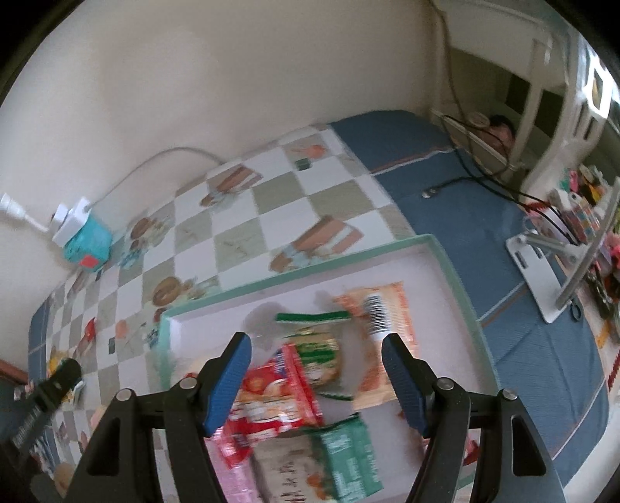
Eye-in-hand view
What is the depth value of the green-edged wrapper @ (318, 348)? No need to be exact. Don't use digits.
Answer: eighteen centimetres
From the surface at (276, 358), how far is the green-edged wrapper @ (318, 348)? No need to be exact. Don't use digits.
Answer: three centimetres
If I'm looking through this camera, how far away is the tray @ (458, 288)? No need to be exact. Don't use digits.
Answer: eighteen centimetres
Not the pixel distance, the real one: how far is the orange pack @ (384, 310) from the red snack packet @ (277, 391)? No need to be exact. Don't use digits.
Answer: ten centimetres
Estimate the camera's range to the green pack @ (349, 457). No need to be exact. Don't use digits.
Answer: thirteen centimetres
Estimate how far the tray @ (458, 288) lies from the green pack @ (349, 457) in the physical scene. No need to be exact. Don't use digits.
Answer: sixteen centimetres
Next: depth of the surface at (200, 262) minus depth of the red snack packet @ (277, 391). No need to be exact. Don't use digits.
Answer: thirteen centimetres
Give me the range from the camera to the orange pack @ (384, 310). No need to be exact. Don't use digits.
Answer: seventeen centimetres
